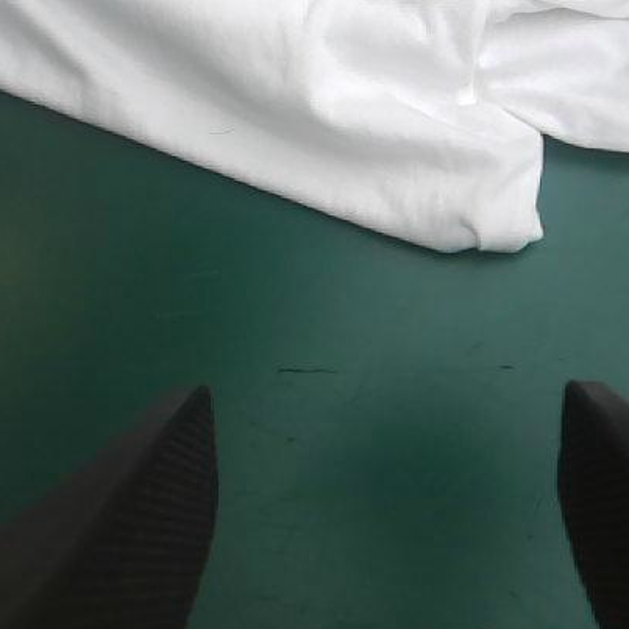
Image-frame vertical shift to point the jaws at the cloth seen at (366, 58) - up
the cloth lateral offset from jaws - left by 0.4 cm
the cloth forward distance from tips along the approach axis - 21.2 cm
